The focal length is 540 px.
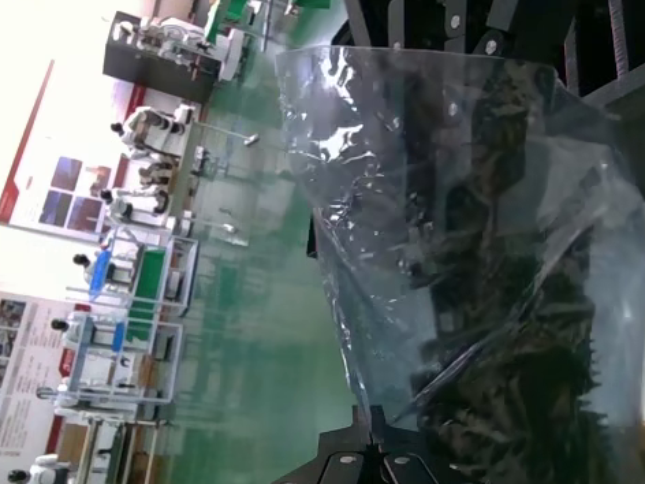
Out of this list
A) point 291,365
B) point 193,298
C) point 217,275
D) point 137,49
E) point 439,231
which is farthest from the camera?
point 137,49

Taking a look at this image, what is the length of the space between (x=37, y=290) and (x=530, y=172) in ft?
26.364

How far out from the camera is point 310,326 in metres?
3.108

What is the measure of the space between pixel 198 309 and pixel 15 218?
3.136 metres

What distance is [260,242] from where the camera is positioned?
4476 millimetres

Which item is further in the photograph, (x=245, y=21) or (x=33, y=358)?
(x=33, y=358)

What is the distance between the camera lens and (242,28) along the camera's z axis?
597.8cm

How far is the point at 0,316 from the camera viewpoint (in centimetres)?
695.7

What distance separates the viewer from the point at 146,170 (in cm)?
505.7

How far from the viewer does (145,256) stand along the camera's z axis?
656.2 centimetres

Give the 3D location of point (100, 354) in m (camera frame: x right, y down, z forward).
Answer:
(-2.666, 1.354, 6.597)

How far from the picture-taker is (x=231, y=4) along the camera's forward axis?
568.0cm

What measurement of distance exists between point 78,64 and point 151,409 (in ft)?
16.896

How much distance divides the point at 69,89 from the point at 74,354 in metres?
3.907

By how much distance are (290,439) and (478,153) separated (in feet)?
10.159

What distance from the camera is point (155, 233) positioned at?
703.5 centimetres

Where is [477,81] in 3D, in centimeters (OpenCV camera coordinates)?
(5.5, -5.7, 18.7)

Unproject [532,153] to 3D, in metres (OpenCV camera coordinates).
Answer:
(0.076, -0.032, 0.190)

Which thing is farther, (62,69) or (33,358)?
(62,69)

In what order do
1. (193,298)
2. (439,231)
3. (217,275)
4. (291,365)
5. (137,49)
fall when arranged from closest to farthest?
(439,231)
(291,365)
(217,275)
(193,298)
(137,49)

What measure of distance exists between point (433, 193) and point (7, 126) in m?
8.768

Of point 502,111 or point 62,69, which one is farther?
point 62,69

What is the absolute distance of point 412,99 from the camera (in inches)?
7.42
